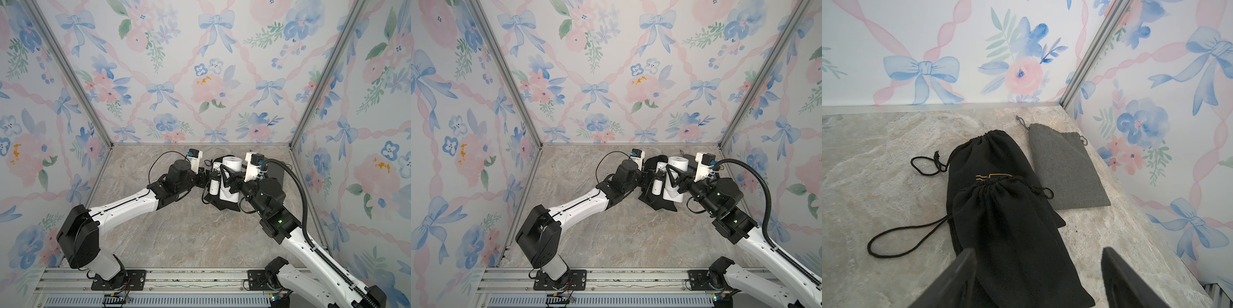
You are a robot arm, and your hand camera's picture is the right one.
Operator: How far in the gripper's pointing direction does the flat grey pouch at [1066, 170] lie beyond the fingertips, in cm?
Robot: 32.5 centimetres
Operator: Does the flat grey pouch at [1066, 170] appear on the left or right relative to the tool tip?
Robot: right
